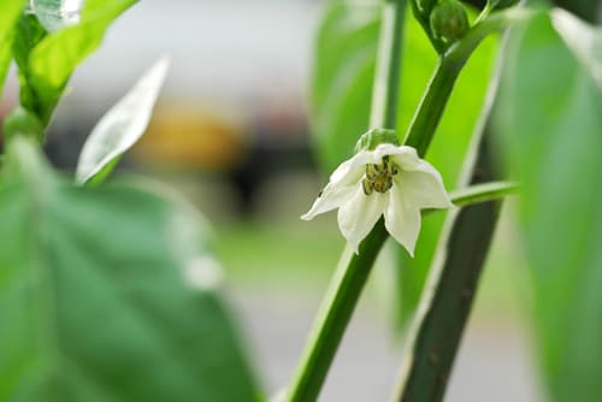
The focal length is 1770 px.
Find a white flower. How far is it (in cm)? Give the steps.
Position in the image: (382, 194)
Edge pixels: (301, 217), (442, 183)
Span in the image = √((442 − 301)² + (217 − 183)²) = 145 px
True span ≈ 2.3 cm
Depth = focal length × true span / span in the image = 1770 × 2.3 / 145 = 28.1 cm
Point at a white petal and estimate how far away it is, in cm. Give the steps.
Position in the image: (402, 220)
Edge pixels: (393, 187), (412, 255)
Span in the image = √((412 − 393)² + (255 − 187)²) = 71 px
True span ≈ 1.1 cm
Depth = focal length × true span / span in the image = 1770 × 1.1 / 71 = 27.4 cm
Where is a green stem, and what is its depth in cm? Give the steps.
Position in the image: (447, 83)
Edge pixels: (409, 146), (497, 13)
Span in the image = √((497 − 409)² + (146 − 13)²) = 159 px
True span ≈ 2.3 cm
Depth = focal length × true span / span in the image = 1770 × 2.3 / 159 = 25.6 cm
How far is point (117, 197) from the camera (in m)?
0.210
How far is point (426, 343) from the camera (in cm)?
30.4
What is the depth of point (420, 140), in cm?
25.9
